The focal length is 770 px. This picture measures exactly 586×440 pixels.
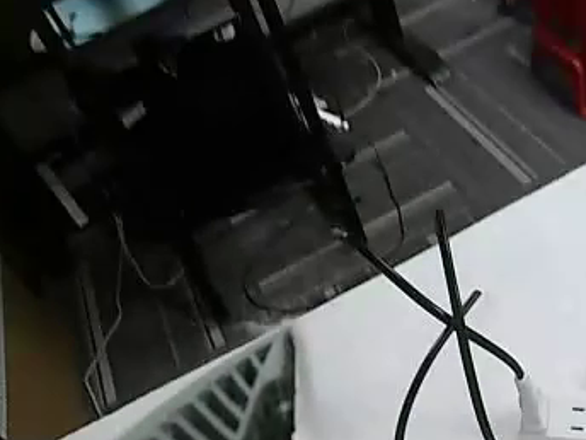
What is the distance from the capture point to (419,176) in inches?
65.09

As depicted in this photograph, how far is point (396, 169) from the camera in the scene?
168.4 cm

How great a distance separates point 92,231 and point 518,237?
4.849 ft

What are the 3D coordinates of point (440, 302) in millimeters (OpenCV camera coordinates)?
(97, 55, 508)

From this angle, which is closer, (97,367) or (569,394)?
(569,394)

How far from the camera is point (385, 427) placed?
455 millimetres

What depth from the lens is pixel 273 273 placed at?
5.210 ft

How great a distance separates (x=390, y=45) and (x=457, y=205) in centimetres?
60.2

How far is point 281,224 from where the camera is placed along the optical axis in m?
1.677

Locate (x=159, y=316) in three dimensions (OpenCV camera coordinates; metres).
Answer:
(-0.277, 0.199, 1.618)

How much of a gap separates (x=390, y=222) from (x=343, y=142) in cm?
28.9

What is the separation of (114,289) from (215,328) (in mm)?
289

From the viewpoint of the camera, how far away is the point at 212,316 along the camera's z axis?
1.571 m

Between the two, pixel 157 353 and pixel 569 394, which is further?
pixel 157 353

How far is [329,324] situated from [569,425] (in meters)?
0.167

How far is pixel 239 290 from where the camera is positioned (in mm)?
1582

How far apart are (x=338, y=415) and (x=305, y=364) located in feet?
0.148

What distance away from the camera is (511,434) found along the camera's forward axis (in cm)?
43.2

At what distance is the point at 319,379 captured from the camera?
0.488 m

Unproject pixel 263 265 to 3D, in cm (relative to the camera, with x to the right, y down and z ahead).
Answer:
(-6.2, 9.4, 161.1)
